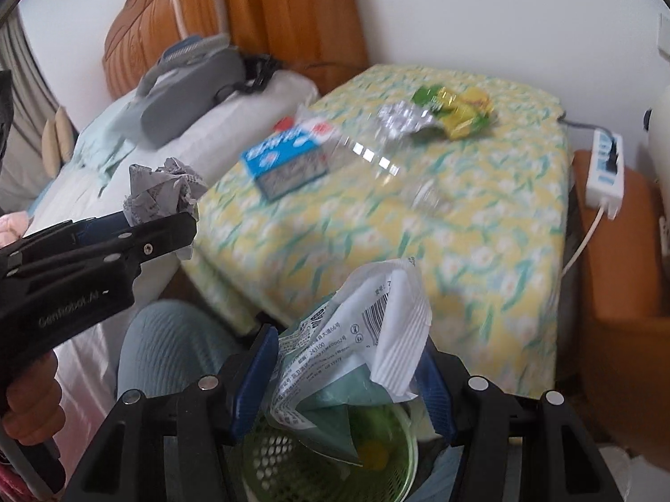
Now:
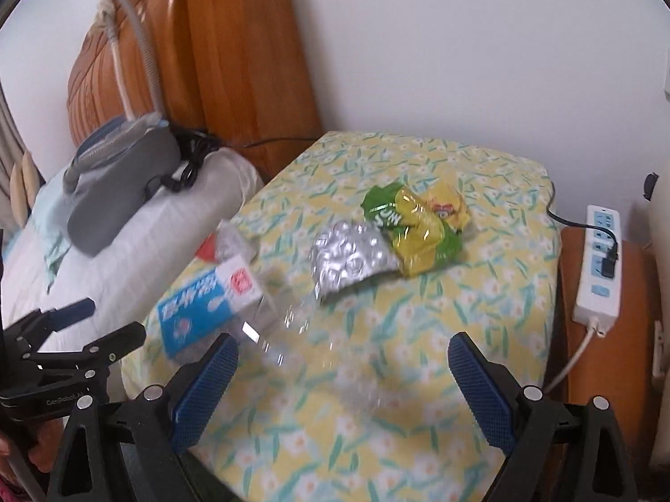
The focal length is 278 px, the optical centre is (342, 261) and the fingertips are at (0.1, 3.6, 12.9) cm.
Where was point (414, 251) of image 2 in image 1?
[454, 125]
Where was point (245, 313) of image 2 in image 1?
[327, 146]
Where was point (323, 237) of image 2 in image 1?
[385, 109]
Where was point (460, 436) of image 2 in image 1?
[505, 236]
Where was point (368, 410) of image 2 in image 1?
[429, 213]
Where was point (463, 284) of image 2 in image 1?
[493, 149]
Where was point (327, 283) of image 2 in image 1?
[390, 134]
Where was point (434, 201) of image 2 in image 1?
[467, 99]
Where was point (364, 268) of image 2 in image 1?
[419, 125]
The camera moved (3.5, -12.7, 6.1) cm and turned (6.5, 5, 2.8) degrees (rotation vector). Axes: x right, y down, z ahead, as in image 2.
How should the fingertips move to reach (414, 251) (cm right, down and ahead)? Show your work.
Same point in image 1: (454, 125)
Lens distortion: too large to triangulate
Depth by eye ≈ 25.3 cm
Right of the camera = (x - centre x) · depth / focal length = (414 - 342) · 25.3 / 278 = 6.6 cm
Down from the camera = (y - centre y) · depth / focal length = (251 - 261) · 25.3 / 278 = -0.9 cm
From the fingertips = (right, down, depth) - fingertips = (6.6, -0.9, 25.3) - (0.1, 3.6, 12.9) = (6.5, -4.5, 12.4) cm
If I closed now, would that point be between the fingertips? no
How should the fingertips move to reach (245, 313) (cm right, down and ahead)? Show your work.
Same point in image 1: (327, 146)
Lens distortion: too large to triangulate
Depth by eye ≈ 21.2 cm
Right of the camera ≈ -7.9 cm
Down from the camera ≈ 4.2 cm
From the fingertips = (right, down, depth) - fingertips = (-7.9, 4.2, 21.2) - (0.1, 3.6, 12.9) = (-8.0, 0.6, 8.3) cm
If I closed now, would that point be between the fingertips? no
